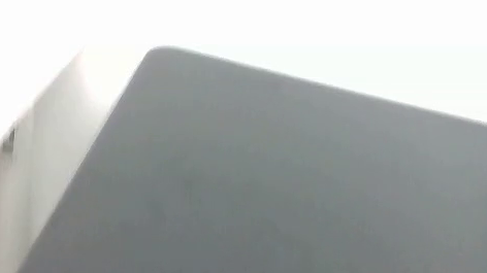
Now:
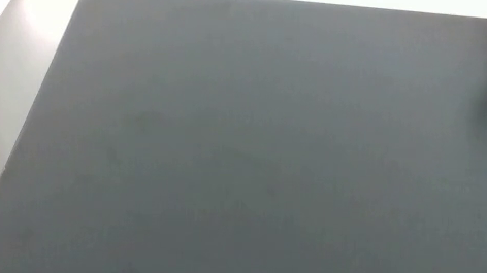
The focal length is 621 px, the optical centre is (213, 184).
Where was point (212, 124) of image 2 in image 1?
[253, 199]
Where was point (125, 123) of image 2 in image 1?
[171, 186]
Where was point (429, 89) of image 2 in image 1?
[467, 197]
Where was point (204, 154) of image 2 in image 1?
[243, 228]
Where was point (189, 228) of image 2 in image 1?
out of view
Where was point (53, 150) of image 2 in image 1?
[100, 203]
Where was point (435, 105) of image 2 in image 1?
[472, 214]
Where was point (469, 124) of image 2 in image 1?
out of view
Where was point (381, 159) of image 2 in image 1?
[414, 259]
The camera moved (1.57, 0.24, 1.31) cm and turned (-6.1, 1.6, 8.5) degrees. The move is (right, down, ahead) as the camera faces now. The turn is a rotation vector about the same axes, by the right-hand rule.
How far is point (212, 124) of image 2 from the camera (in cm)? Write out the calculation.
Match in image 1: (253, 199)
Lens distortion: small
Without the rotation = (253, 199) rotated by (6.1, -1.6, -8.5) degrees = (233, 128)
Disparity in x = 233 − 212 = 21 px
Pixels from centre = 233 − 213 = 20 px
Depth = (focal length × move right − pixels from centre × move ahead) ÷ disparity = (621 × 1.57 − 20 × 1.31) ÷ 21 = (974.97 − 26.2) ÷ 21 = 948.77 ÷ 21 = 45.2 cm
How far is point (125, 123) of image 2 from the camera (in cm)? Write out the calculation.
Match in image 1: (171, 186)
Lens distortion: small
Without the rotation = (171, 186) rotated by (6.1, -1.6, -8.5) degrees = (149, 127)
Disparity in x = 149 − 125 = 24 px
Pixels from centre = 149 − 213 = -64 px
Depth = (focal length × move right − pixels from centre × move ahead) ÷ disparity = (621 × 1.57 − (-64) × 1.31) ÷ 24 = (974.97 − (-83.84)) ÷ 24 = 1058.81 ÷ 24 = 44.1 cm
